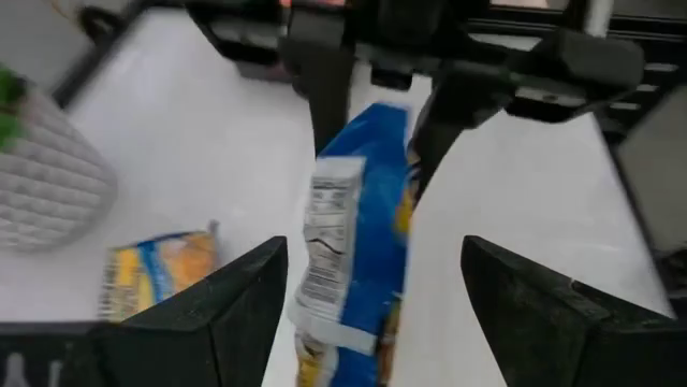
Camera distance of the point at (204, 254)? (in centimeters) approximately 31.9 centimeters
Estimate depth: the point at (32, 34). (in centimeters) approximately 54.7 centimeters
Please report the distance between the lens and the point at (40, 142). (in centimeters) approximately 29.2 centimeters
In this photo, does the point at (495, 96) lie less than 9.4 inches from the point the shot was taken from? yes
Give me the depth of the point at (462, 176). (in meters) approximately 0.419 meters
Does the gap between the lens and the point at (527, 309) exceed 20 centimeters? no
